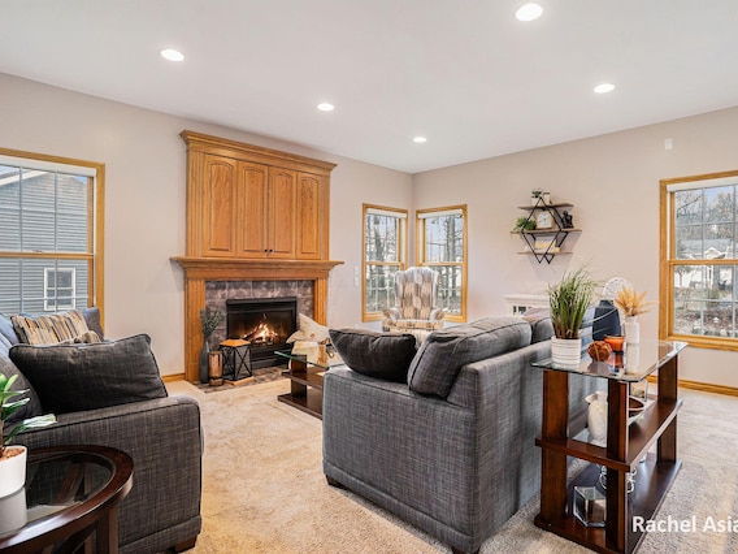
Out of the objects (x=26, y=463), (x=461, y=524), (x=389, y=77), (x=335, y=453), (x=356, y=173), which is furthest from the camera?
(x=356, y=173)

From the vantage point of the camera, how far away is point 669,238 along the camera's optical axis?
173 inches

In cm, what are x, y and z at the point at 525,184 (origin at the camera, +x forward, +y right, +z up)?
(545, 200, 118)

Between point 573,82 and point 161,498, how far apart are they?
3.89 meters

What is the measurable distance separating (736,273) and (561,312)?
3442mm

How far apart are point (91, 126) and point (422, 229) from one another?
4.44 meters

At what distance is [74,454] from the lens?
1336 millimetres

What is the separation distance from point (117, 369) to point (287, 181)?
3870 millimetres

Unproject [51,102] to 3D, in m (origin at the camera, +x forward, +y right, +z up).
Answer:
(3.70, -2.71, 1.49)

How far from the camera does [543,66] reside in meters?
3.21

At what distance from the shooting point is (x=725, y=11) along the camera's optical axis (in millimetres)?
2488

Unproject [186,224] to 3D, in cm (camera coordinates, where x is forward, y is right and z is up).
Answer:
(447, -189, 54)

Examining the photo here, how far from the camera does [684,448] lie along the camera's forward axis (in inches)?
109

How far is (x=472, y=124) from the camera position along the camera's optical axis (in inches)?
178

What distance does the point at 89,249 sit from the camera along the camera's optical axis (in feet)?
13.2

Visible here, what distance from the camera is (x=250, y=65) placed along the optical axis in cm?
326

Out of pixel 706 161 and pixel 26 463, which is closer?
pixel 26 463

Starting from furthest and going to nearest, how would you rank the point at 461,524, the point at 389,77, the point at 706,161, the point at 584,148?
the point at 584,148, the point at 706,161, the point at 389,77, the point at 461,524

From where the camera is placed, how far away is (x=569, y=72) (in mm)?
3282

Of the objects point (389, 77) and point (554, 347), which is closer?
point (554, 347)

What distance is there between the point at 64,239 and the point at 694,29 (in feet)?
16.7

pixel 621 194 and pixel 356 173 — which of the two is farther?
pixel 356 173

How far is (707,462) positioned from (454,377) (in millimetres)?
2009
